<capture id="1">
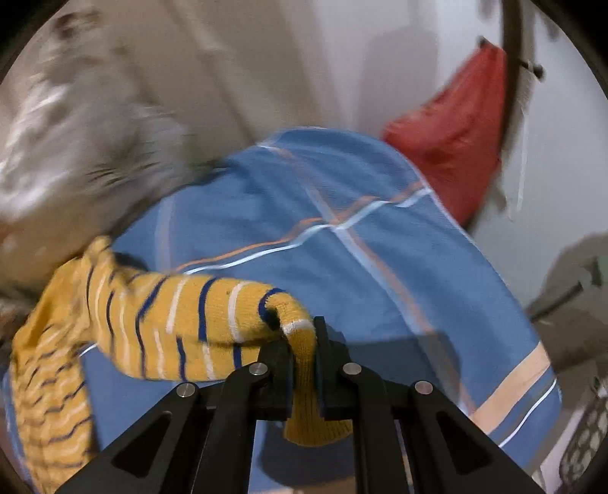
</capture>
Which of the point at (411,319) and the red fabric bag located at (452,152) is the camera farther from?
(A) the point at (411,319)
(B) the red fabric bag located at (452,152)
B
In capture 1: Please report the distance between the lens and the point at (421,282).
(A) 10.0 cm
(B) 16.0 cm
B
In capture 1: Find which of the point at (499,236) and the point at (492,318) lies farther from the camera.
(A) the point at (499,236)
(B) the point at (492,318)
A
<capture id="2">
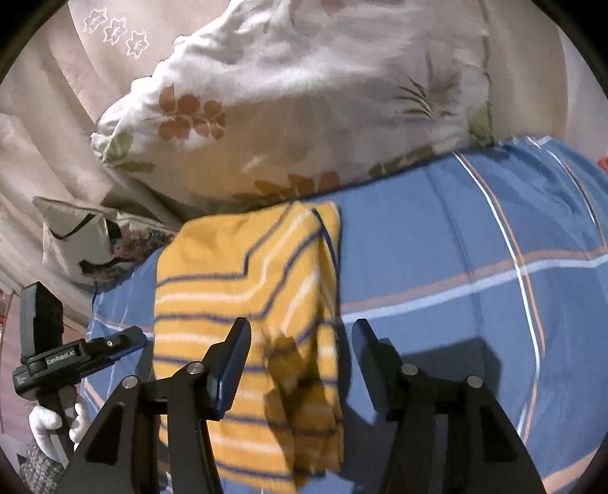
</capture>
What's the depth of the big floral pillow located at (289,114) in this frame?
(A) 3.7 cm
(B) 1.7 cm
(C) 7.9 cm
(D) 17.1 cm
D
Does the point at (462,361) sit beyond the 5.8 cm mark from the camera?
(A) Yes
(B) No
A
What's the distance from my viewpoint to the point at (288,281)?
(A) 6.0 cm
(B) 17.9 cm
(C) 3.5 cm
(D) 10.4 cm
B
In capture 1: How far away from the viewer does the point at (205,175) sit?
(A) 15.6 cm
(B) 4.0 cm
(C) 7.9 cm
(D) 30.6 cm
D
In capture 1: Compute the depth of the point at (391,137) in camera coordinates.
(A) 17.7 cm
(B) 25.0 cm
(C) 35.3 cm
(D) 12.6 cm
C
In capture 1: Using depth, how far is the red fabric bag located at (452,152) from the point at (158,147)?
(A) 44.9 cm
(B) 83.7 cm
A
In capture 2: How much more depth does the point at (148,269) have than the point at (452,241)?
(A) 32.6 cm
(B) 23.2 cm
B
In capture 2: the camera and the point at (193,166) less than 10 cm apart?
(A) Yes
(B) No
B
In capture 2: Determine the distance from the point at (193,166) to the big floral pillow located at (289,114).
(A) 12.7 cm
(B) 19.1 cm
A
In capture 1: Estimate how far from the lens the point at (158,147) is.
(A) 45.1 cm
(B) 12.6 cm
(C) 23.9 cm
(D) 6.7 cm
C
